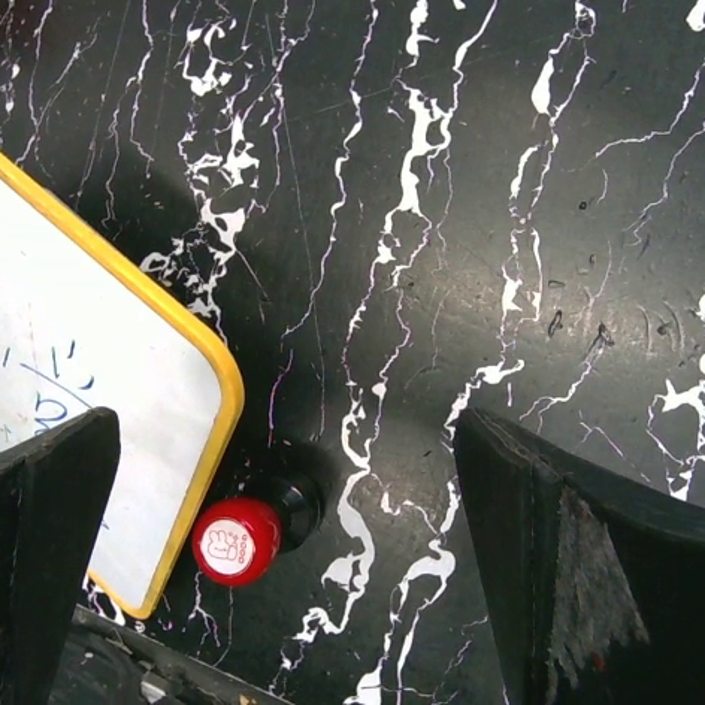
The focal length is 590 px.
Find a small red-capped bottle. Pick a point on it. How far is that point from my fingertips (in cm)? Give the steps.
Where the fingertips would meet: at (287, 418), depth ≈ 14.9 cm
Small red-capped bottle: at (239, 533), depth ≈ 24.1 cm
Forward = object depth - fingertip depth = 24.1 - 14.9 = 9.2 cm
Right of the fingertips ≈ -2.5 cm
Down from the fingertips ≈ 5.8 cm
Distance = √(forward² + right² + down²) = √(9.2² + (-2.5)² + 5.8²) = 11.2 cm
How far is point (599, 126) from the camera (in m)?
0.274
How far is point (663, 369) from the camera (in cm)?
26.6
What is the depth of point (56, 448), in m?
0.108
